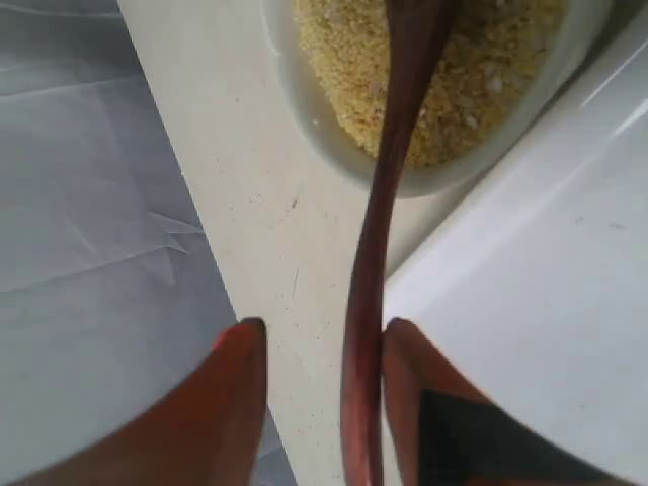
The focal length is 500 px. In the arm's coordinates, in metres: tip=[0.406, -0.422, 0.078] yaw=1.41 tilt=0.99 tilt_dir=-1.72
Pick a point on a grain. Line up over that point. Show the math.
Grain: pixel (345, 50)
Where the gripper would land: (551, 265)
Gap right in the image ≈ -0.058 m
Gap up in the image ≈ 0.066 m
Image right, in the arm's axes = (cos(yaw), sin(yaw)) = (cos(1.41), sin(1.41)) = (0.160, 0.987)
Image up, in the arm's axes = (-sin(yaw), cos(yaw)) = (-0.987, 0.160)
Move = gap right * image right + gap up * image up = -0.058 * (0.160, 0.987) + 0.066 * (-0.987, 0.160) = (-0.074, -0.047) m
New position = tip + move = (0.406, -0.422) + (-0.074, -0.047) = (0.332, -0.469) m
Length of the move = sqrt((-0.074)^2 + (-0.047)^2) = 0.088 m
Lined up already (within 0.02 m)? 0.088 >= 0.02, so no
